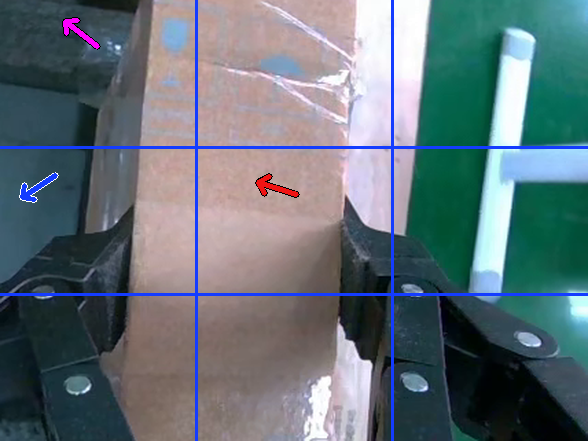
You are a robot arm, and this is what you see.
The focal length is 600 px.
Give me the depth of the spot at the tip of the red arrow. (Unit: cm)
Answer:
About 14.5cm
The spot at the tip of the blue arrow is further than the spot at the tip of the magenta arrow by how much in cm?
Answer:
About 9.1cm
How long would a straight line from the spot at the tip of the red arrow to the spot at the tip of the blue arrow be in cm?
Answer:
About 36.0cm
